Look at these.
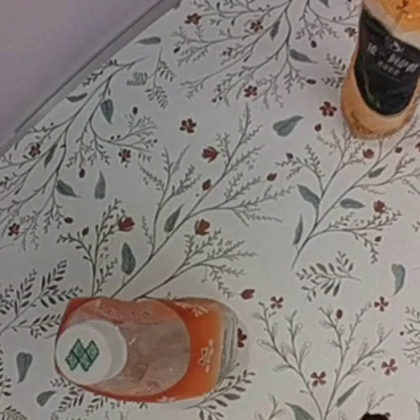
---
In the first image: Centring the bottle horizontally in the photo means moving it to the left.
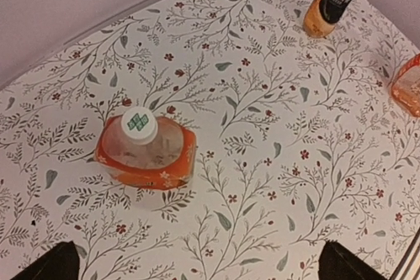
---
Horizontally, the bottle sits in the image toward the left.
